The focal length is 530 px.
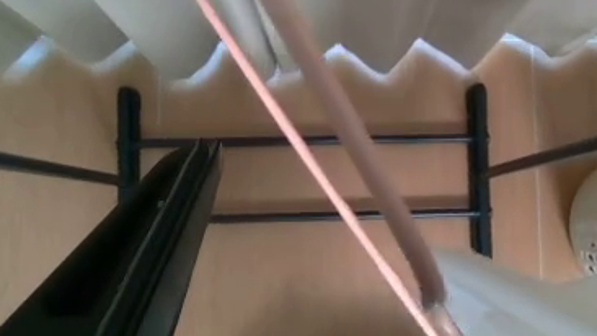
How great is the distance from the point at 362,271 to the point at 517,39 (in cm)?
63.8

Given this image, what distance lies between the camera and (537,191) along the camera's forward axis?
3.735 ft

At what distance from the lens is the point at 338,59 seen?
1.202 meters

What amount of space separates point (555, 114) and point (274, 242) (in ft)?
2.284

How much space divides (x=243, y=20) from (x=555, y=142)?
0.750m

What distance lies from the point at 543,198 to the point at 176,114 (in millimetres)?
831

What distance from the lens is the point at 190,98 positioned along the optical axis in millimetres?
1215

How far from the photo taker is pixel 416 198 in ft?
3.787

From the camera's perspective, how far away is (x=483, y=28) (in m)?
0.950

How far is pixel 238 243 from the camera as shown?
116.9 cm

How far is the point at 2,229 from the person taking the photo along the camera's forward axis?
1.202 m

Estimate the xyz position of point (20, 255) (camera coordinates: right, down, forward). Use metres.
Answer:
(-0.568, 0.182, 1.192)

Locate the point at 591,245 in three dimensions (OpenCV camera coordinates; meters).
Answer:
(0.585, 0.155, 0.997)

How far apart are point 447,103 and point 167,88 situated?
0.620m

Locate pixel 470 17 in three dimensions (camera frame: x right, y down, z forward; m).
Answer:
(0.312, -0.275, 0.940)

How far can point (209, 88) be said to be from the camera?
3.988 feet

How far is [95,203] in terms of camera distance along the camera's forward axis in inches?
47.15

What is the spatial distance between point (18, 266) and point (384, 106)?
2.749 feet
